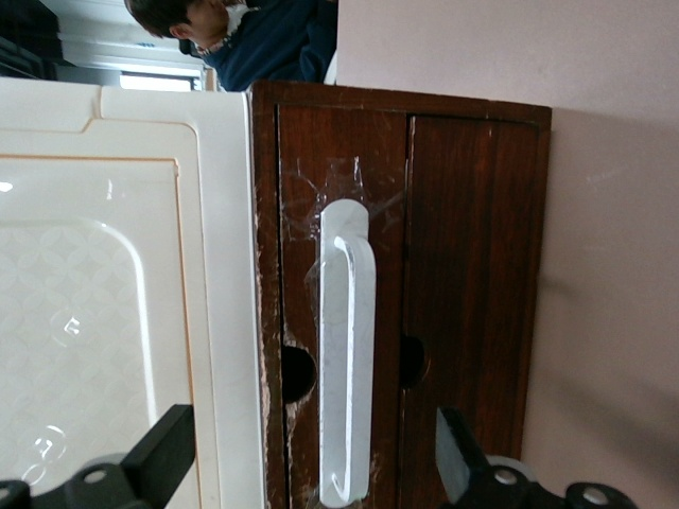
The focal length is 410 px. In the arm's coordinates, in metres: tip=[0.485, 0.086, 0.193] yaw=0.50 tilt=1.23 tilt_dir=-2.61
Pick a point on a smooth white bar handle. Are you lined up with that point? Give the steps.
Smooth white bar handle: pixel (347, 259)
Spot straight below the gripper: (658, 325)
Offset right in the picture ≈ -0.064 m
Offset up in the picture ≈ 0.039 m
Picture right, in the arm's axes = (cos(yaw), sin(yaw)) = (cos(0.50), sin(0.50)) = (0.878, 0.479)
Picture up, in the arm's axes = (-sin(yaw), cos(yaw)) = (-0.479, 0.878)
Move = offset right × picture right + offset up × picture up = -0.064 × (0.878, 0.479) + 0.039 × (-0.479, 0.878) = (-0.075, 0.004) m
Target = tip + move = (0.485, 0.086) + (-0.075, 0.004) = (0.410, 0.090) m
Distance to move = √((-0.075)² + 0.004²) = 0.075 m
Lined up (within 0.02 m)? 0.075 ≥ 0.02, so no
